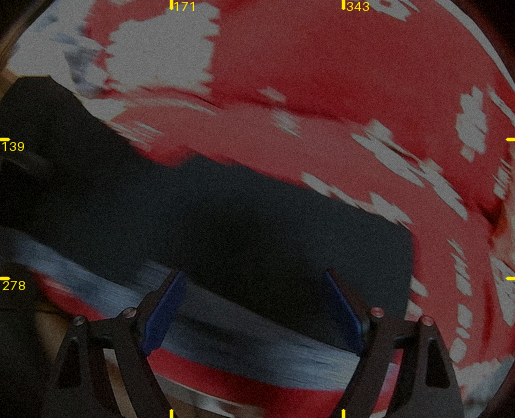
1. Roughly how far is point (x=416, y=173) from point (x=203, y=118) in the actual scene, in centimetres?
Approximately 51.9 cm.
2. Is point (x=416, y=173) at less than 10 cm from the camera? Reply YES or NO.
NO.
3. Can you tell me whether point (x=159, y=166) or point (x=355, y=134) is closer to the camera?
Point (x=159, y=166) is the nearer one.
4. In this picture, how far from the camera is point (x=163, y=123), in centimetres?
Point (x=163, y=123) sits about 36.2 cm away.
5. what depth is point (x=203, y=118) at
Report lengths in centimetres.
Its depth is about 41.2 cm.
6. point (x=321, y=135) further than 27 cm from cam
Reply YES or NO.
YES.
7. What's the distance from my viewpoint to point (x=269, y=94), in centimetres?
That's 37.4 cm.
